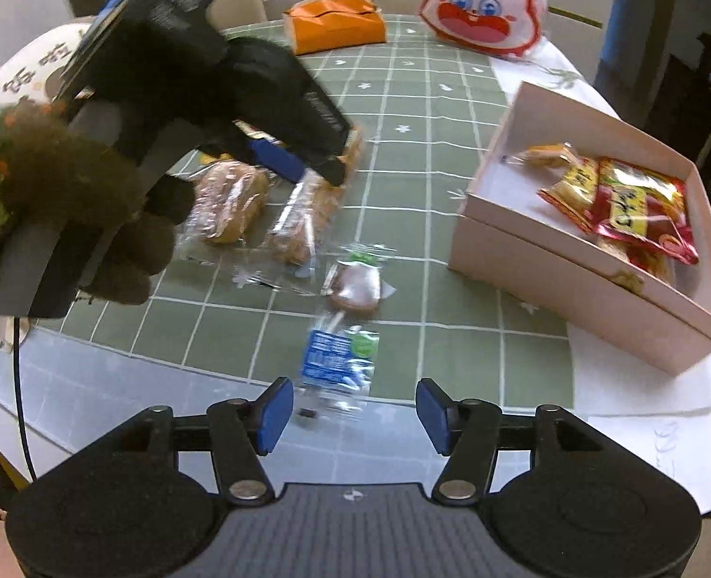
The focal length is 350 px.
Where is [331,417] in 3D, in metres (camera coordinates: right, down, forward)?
(-0.014, 0.072, 0.191)

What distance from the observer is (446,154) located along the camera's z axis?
307mm

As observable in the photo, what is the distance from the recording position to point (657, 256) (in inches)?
7.72

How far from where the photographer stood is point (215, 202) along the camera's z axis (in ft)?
0.829

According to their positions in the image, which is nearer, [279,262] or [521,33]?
[279,262]

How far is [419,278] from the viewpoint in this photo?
23.4 cm

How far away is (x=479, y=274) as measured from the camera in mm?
225

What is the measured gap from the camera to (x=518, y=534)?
0.137 ft

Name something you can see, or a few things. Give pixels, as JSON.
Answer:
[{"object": "blue-labelled clear packet", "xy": [337, 356]}]

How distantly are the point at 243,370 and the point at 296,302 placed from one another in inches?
2.22

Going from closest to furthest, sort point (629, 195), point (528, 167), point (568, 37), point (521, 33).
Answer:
1. point (629, 195)
2. point (528, 167)
3. point (521, 33)
4. point (568, 37)

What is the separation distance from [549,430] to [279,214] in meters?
0.251

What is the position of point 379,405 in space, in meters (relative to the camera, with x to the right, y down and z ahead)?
(0.014, 0.065, 0.192)

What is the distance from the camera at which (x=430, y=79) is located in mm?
403

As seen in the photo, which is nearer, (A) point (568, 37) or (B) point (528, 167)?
(B) point (528, 167)

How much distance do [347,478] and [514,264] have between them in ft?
0.517

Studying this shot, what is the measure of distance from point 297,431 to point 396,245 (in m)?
0.142

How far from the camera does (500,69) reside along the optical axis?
428mm
